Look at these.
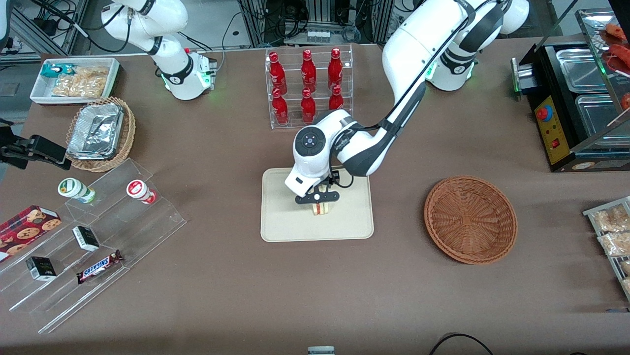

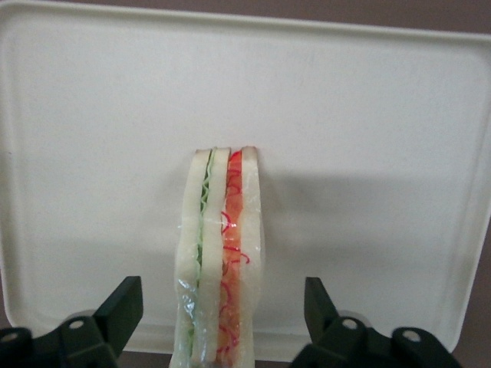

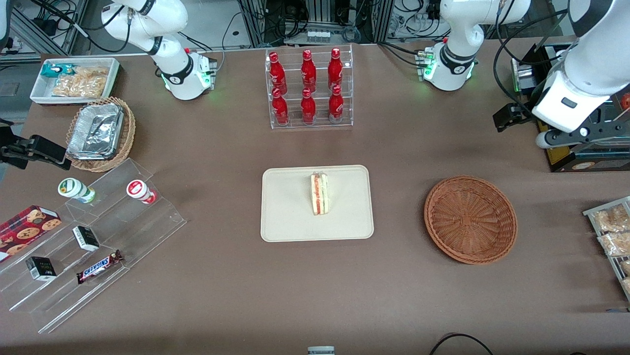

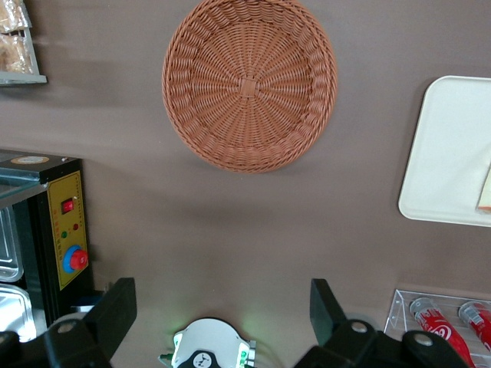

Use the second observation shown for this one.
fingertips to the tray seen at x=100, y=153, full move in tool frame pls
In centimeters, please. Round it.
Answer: left 10 cm; up 7 cm; forward 8 cm
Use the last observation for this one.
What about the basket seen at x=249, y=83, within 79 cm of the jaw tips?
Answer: yes
